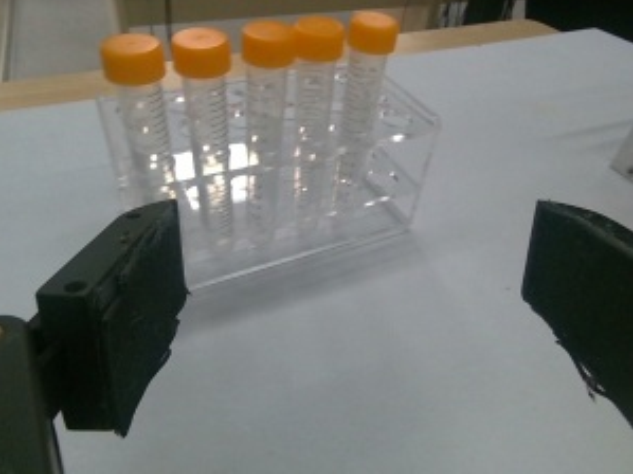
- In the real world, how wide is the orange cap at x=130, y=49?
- 2.0 cm
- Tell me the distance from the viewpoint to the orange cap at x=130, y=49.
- 15.3 cm
